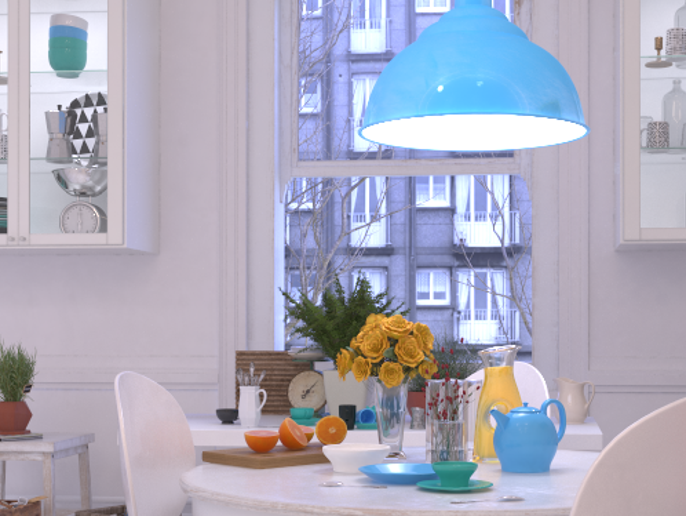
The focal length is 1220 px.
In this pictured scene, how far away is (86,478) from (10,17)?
5.75 feet

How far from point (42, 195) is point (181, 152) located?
0.61 m

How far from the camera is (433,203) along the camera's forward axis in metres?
8.13

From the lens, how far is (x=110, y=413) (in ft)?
16.2

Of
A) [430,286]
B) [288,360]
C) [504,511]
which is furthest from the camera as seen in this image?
[430,286]

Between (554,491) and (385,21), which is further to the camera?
(385,21)

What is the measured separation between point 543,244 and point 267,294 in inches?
43.6

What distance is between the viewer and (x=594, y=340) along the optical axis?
4.63 metres

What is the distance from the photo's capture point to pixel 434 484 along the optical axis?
7.54 feet

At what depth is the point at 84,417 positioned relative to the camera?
495cm

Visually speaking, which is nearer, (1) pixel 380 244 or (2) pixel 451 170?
(2) pixel 451 170

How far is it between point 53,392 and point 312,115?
5.03 ft

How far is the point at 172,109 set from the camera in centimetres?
497

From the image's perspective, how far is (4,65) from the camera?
184 inches

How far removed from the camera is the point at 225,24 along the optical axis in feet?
16.2

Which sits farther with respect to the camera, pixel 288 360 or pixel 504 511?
pixel 288 360

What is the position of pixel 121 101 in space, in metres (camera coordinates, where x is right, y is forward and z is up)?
(-0.81, 4.58, 0.57)

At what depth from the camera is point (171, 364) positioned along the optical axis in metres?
4.90

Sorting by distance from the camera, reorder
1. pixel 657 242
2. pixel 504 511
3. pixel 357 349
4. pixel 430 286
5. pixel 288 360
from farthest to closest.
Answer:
1. pixel 430 286
2. pixel 288 360
3. pixel 657 242
4. pixel 357 349
5. pixel 504 511

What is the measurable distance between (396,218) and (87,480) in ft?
12.7

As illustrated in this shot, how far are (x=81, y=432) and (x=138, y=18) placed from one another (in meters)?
1.64

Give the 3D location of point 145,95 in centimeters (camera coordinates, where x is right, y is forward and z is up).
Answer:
(-76, 480, 62)

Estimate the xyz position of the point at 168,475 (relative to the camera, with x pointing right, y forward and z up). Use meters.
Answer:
(-0.39, 2.73, -0.48)
